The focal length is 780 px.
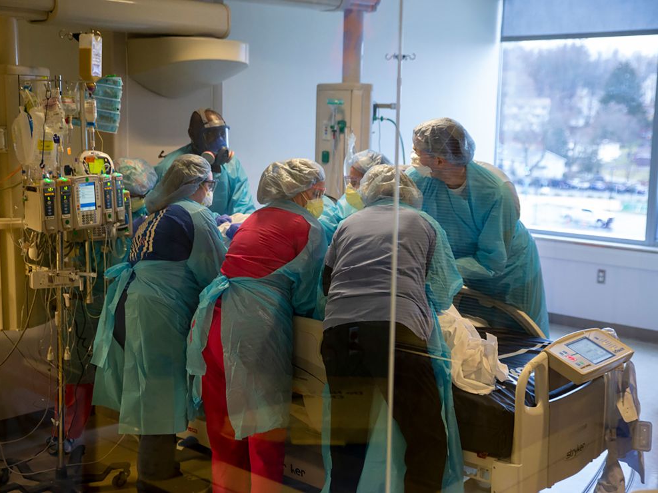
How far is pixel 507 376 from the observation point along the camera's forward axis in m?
2.15

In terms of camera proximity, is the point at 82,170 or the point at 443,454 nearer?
the point at 443,454

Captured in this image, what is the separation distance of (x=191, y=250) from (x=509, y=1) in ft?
4.29

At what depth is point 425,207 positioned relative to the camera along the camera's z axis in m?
2.37

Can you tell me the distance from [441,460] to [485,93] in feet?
3.59

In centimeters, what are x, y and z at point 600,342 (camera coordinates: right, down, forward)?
(76, 27, 220)

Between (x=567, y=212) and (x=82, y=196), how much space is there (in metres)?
1.57

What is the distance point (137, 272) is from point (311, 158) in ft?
2.41

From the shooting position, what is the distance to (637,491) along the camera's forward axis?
7.57 feet

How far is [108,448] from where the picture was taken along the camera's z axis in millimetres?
3080

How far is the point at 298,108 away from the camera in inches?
106

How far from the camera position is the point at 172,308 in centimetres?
276

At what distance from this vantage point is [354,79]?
2639mm

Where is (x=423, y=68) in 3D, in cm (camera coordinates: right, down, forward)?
(30, -56, 246)

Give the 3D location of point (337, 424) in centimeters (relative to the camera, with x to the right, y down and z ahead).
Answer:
(3, 61, 266)

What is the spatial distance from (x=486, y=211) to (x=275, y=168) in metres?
0.72

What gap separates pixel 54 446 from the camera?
2980mm

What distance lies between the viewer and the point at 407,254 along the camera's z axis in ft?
7.74

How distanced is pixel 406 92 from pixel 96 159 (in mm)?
1101

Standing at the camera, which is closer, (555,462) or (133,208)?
(555,462)
